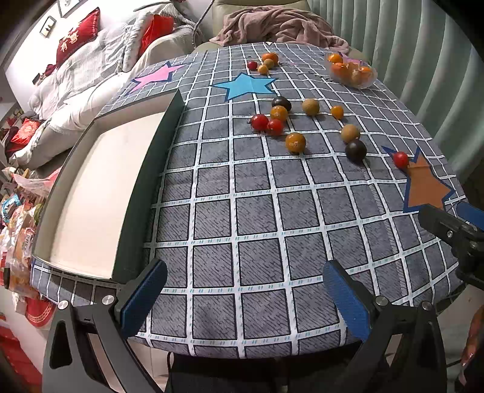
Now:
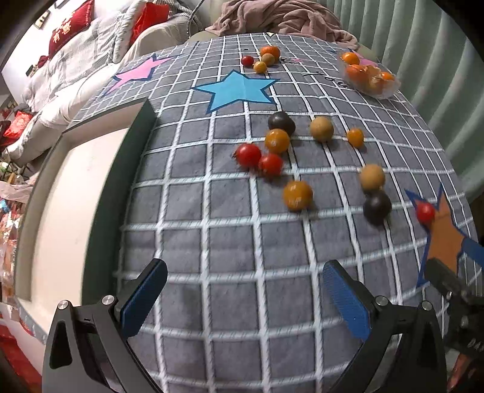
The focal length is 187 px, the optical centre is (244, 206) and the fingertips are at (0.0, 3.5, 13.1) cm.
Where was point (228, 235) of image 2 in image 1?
[249, 168]
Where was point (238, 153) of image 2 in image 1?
[252, 120]
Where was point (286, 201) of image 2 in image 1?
[288, 145]
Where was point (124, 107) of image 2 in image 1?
[156, 96]
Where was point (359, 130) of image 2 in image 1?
[340, 107]
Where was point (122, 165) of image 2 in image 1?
[162, 133]
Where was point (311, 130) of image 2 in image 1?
[303, 107]
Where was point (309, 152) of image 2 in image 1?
[303, 122]
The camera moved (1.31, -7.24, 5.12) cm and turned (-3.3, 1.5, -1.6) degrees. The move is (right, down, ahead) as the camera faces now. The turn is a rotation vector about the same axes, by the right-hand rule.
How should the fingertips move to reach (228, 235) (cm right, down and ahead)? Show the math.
In image 1: (249, 168)
Lens distortion: small
Without the rotation = (249, 168) rotated by (3.3, -1.5, 1.6) degrees = (245, 157)
Shift in y = 157 - 235 = -78 px
Pixels from centre = 157 - 206 = -49 px
Depth = (focal length · move down - pixels from centre · move ahead) / shift = (187 · (-7.24) - (-49) · 5.12) / (-78) = (-1353.88 - (-250.88)) / (-78) = -1103 / (-78) = 14.1 cm
Right of the camera = (x - centre x) · depth / focal length = (228 - 244) · 14.1 / 187 = -1.2 cm
Down from the camera = (y - centre y) · depth / focal length = (235 - 206) · 14.1 / 187 = 2.2 cm
Offset = (right, down, depth) - fingertips = (-1.2, 2.2, 14.1) - (0.0, 3.5, 13.1) = (-1.2, -1.3, 1.0) cm
Between the fingers? maybe
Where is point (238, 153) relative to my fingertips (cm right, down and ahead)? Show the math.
In image 1: (252, 120)
Lens distortion: too large to triangulate
Depth ≈ 15.3 cm
Right of the camera ≈ -0.4 cm
Down from the camera ≈ -4.5 cm
Offset = (right, down, depth) - fingertips = (-0.4, -4.5, 15.3) - (0.0, 3.5, 13.1) = (-0.4, -8.0, 2.2) cm
Between the fingers? no
